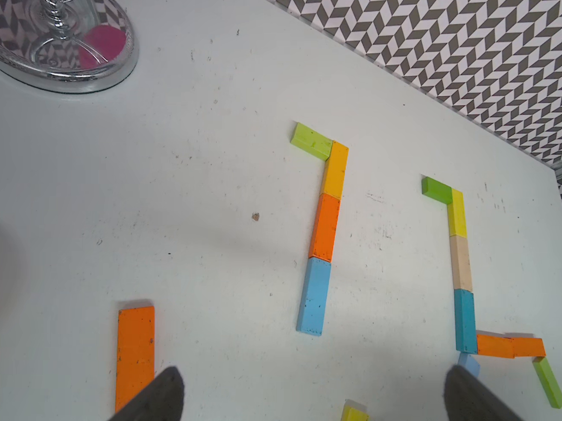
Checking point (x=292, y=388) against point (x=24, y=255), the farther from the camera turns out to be point (x=292, y=388).
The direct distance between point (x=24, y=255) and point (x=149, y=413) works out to eleven inches.
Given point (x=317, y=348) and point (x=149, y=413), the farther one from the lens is point (x=317, y=348).
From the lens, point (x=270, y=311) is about thirteen inches away.
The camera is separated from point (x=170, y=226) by thirteen inches.
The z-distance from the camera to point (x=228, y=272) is thirteen inches.
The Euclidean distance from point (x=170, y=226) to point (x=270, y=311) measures six inches.
